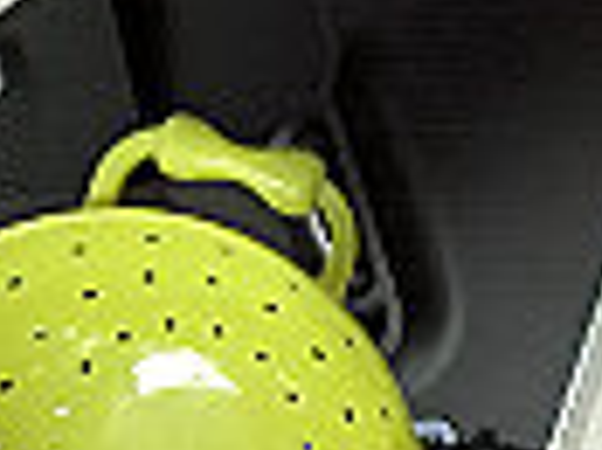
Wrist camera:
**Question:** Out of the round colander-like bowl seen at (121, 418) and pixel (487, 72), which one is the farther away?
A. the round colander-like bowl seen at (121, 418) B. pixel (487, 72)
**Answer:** B.

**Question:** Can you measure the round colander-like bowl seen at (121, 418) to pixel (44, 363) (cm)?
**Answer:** 2.2 cm.

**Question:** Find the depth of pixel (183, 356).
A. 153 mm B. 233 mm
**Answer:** A.

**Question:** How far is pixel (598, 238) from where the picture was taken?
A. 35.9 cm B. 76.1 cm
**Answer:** A.

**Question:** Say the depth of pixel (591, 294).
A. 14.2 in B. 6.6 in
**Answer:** A.

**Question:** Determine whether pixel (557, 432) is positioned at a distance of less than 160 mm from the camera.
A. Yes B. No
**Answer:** B.

